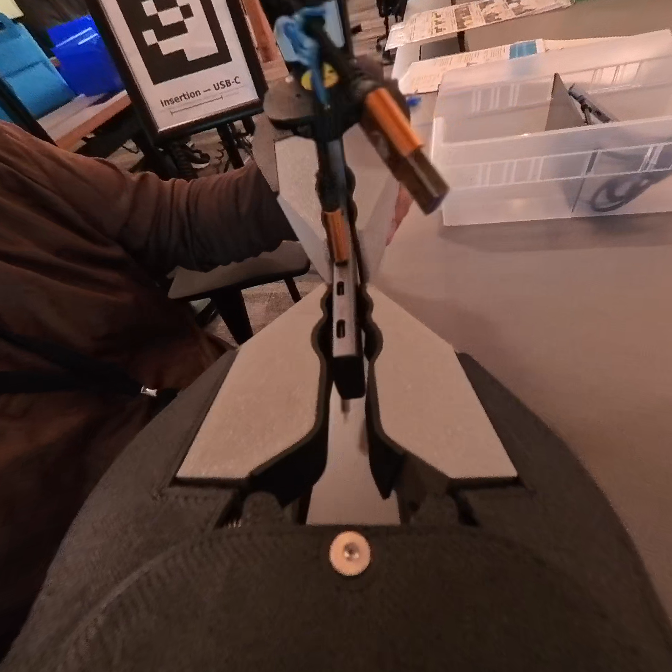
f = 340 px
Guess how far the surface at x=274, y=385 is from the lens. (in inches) 3.4 in, roughly.
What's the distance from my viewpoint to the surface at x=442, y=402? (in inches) Roughly 3.1 in.
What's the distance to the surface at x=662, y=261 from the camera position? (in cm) Around 29.6 cm.
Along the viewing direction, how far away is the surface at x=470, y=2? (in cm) The surface at x=470, y=2 sits about 103.3 cm away.
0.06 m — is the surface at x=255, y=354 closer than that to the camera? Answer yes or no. No.
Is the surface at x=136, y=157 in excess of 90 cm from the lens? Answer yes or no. Yes.
